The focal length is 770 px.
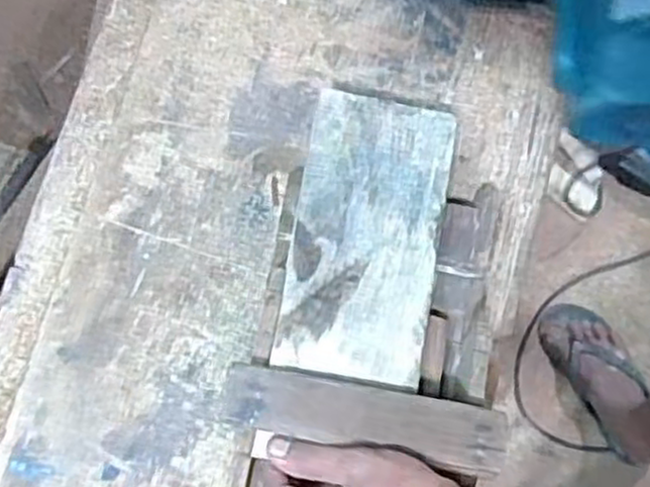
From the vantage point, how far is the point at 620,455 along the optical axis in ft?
4.070

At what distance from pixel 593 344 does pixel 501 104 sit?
714 mm

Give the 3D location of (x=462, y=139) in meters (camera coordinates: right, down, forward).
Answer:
(0.121, -0.091, 0.673)

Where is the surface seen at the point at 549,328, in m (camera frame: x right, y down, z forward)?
(0.372, 0.141, 1.273)

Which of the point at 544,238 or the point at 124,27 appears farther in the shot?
the point at 544,238

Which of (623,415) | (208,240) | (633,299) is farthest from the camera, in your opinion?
(633,299)

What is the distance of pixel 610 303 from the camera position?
130.7cm

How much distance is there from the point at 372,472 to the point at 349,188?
0.655ft

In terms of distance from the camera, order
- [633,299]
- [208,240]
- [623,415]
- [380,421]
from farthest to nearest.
[633,299]
[623,415]
[208,240]
[380,421]

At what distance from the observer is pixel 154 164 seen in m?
0.644

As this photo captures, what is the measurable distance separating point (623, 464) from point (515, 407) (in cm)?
19.0

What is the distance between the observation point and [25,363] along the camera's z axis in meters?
0.625

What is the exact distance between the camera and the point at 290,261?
0.544 meters

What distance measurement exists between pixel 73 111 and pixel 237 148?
6.01 inches

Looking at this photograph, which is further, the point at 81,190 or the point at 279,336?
the point at 81,190

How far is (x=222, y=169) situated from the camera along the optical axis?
0.649m

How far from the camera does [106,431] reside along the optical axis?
602 mm

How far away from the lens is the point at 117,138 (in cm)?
64.8

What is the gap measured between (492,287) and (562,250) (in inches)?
29.02

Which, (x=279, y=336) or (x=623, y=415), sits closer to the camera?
(x=279, y=336)

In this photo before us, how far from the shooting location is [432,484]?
47.8 centimetres

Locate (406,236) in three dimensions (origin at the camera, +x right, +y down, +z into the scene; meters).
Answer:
(0.059, -0.005, 0.557)

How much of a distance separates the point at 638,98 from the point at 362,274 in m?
0.237
